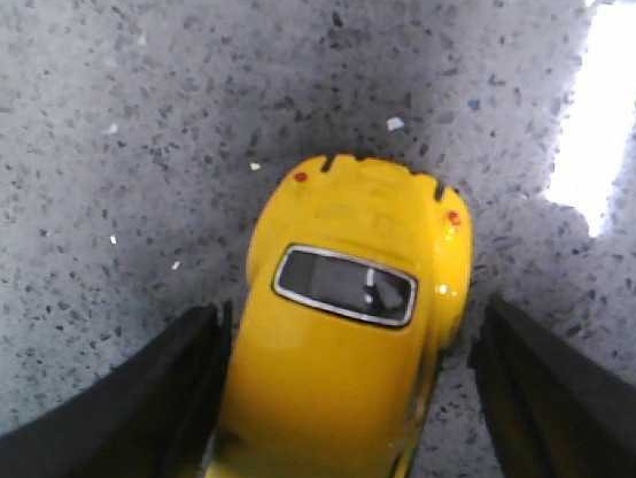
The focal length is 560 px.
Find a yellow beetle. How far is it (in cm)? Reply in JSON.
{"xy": [361, 259], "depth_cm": 10.2}
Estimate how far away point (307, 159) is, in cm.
13.2
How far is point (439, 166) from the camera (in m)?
0.126
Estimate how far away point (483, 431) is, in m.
0.138
